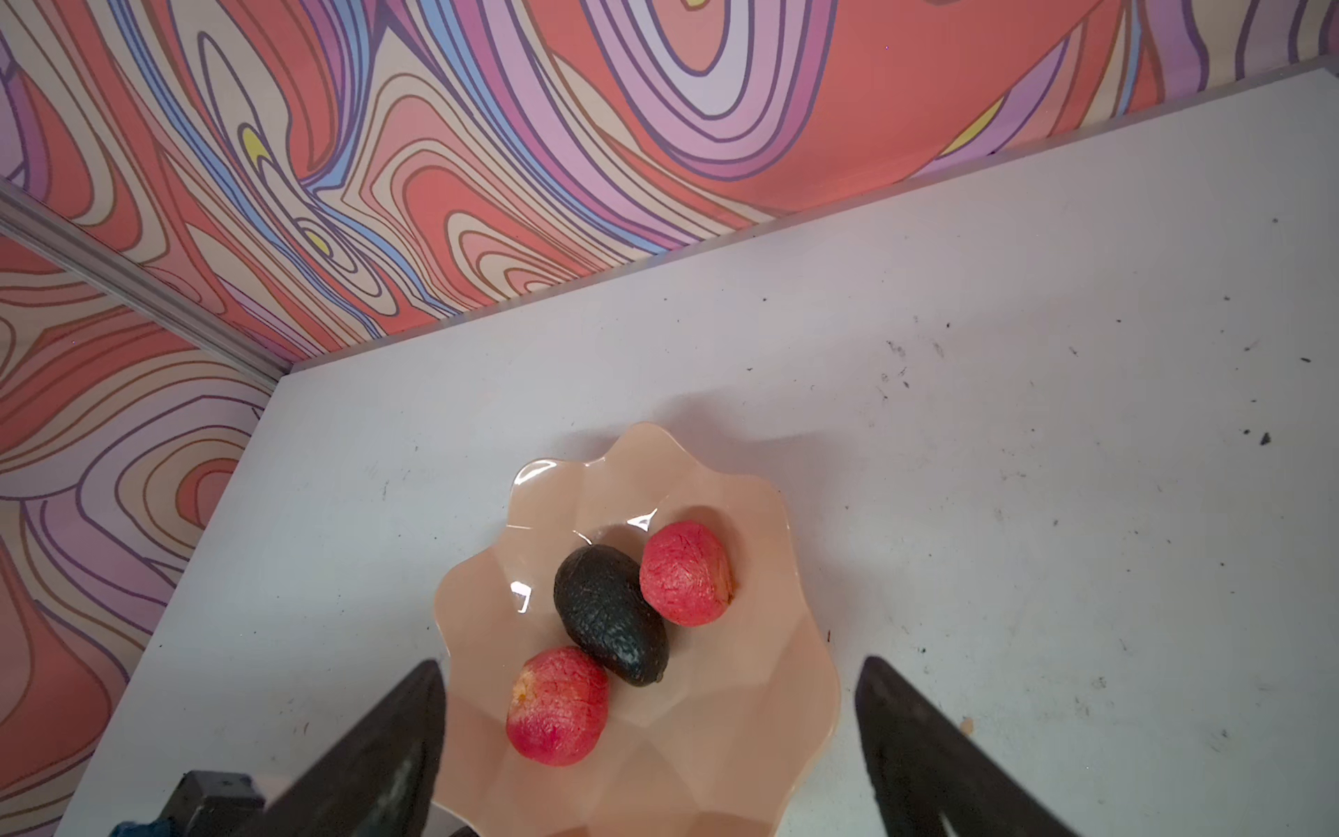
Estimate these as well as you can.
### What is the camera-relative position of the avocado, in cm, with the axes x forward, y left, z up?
(27.6, 1.7, -11.6)

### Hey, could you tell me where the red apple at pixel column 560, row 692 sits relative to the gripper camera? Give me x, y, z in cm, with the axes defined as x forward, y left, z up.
(26.3, 4.7, -14.6)

